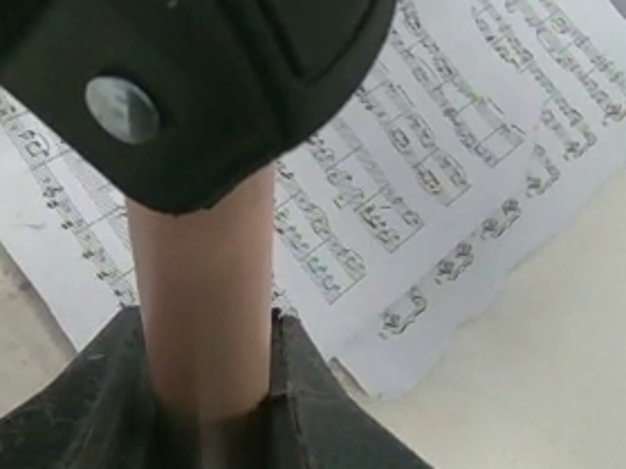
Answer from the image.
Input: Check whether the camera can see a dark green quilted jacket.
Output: No
